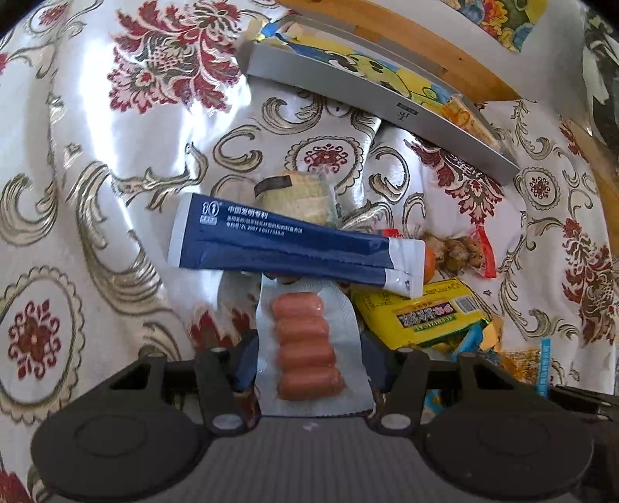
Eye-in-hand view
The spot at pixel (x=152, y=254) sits 6 inches from the camera.
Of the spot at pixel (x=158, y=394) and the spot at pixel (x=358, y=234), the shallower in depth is the spot at pixel (x=158, y=394).
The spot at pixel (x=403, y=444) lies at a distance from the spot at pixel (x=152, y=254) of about 6 inches.
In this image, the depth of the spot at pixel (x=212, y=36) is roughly 8 inches.
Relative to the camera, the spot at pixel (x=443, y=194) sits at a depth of 10 inches.
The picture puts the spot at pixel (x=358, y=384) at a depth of 6 inches.
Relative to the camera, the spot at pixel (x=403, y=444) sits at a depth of 2 inches.
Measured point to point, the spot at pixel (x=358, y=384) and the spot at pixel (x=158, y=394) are 4 inches apart.
